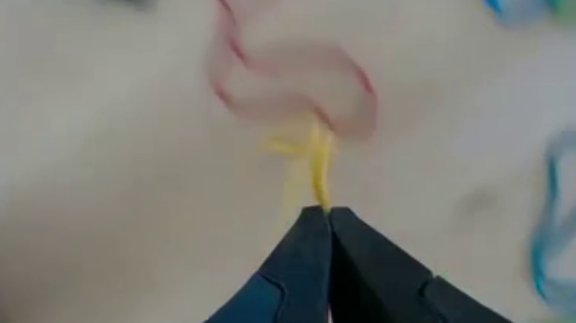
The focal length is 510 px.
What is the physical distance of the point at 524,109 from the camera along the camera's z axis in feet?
0.808

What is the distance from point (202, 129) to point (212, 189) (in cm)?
3.1

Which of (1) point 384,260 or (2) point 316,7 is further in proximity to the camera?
(2) point 316,7

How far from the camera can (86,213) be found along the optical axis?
269 mm

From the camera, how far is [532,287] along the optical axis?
0.262 metres

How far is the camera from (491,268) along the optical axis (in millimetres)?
261

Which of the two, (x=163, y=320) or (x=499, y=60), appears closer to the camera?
(x=499, y=60)

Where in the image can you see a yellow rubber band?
[313,161]

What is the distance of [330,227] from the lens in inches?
3.74

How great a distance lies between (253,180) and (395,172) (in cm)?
7.1

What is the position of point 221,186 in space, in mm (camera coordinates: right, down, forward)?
(-34, 13, 262)

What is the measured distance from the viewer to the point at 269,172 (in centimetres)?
25.9

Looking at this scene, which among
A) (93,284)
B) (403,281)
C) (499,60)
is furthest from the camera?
(93,284)

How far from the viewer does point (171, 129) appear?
0.258m

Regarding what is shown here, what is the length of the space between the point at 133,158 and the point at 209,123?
44mm

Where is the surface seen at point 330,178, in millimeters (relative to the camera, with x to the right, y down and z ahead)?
(21, 8, 258)

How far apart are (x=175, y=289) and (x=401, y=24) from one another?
0.586 ft

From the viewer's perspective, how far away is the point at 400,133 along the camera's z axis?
252 millimetres
